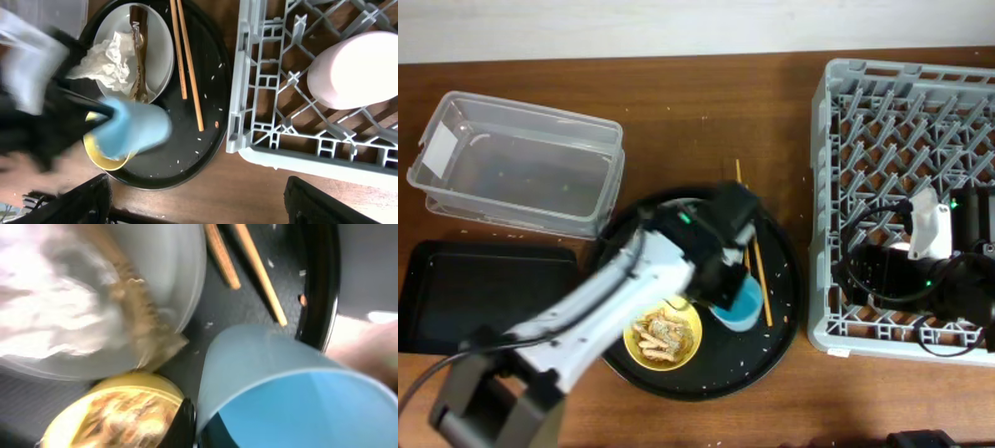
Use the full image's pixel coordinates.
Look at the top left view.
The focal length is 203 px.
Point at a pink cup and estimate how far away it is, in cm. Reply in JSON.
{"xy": [358, 65], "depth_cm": 16.4}
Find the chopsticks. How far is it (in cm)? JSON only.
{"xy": [191, 74], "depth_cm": 32.6}
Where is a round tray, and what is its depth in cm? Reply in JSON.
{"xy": [213, 80], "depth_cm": 32.4}
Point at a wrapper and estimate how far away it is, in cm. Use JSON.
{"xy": [138, 50], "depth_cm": 34.4}
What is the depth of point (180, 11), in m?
0.31
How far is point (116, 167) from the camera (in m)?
0.37
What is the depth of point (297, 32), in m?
0.22
